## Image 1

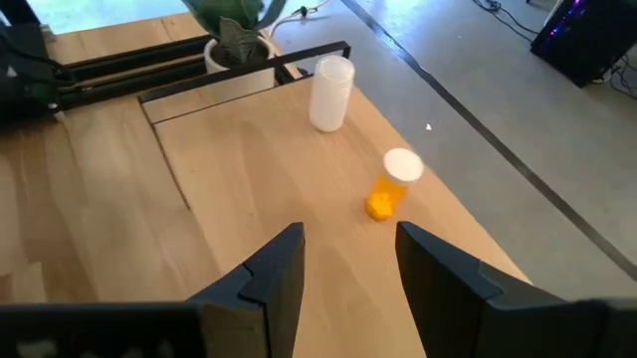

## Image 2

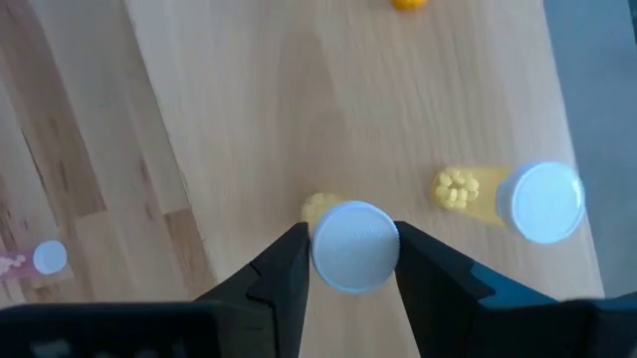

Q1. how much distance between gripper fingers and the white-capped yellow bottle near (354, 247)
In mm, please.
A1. 16 mm

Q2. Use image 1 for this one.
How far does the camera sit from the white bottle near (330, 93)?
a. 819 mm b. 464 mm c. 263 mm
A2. c

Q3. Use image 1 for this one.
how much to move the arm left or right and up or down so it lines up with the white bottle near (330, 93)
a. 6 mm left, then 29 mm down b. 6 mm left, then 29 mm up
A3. b

